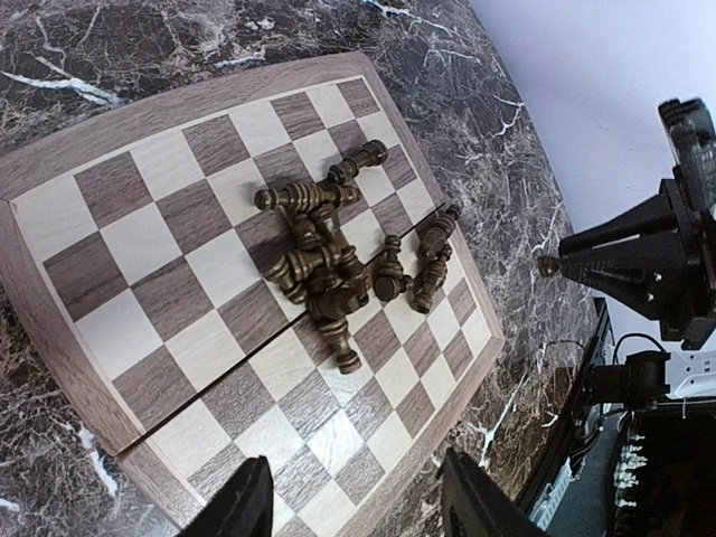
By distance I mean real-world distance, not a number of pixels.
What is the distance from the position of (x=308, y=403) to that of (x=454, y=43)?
1.556ft

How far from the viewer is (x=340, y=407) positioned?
212mm

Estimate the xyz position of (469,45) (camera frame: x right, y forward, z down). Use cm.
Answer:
(17.3, 46.6, -32.2)

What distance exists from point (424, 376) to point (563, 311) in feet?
1.15

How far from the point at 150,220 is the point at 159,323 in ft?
0.16

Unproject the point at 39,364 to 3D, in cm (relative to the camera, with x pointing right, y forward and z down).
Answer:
(-14.8, 13.9, 4.5)

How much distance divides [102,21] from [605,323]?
0.86m

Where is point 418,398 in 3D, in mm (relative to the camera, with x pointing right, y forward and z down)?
(49, 251, 88)

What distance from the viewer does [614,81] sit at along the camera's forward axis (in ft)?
1.54

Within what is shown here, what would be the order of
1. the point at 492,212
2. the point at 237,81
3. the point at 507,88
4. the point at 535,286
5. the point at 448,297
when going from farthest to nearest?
the point at 507,88, the point at 535,286, the point at 492,212, the point at 448,297, the point at 237,81

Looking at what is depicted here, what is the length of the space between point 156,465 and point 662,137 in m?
0.75

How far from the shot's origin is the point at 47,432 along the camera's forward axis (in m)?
0.13

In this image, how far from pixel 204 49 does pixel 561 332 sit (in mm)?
531

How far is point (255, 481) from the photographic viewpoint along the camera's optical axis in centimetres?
7.6

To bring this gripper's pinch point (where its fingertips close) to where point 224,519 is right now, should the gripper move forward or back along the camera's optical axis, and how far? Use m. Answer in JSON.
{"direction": "back", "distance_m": 0.031}

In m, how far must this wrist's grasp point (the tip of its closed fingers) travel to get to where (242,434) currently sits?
0.10

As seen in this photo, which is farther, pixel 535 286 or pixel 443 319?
pixel 535 286

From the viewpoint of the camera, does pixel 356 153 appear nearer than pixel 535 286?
Yes

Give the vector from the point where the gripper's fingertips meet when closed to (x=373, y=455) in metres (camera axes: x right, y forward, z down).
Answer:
(0.013, 0.128, 0.061)

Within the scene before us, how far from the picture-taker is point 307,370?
20.2 centimetres

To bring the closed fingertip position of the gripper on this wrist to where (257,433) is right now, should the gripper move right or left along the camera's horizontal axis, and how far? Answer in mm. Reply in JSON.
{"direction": "left", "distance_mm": 48}

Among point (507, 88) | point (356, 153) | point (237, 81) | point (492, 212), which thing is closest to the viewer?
point (237, 81)

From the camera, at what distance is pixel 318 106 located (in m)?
0.24

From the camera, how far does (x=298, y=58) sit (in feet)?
0.88

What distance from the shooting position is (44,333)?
0.12 metres

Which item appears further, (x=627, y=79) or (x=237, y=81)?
(x=627, y=79)

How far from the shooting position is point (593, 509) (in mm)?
529
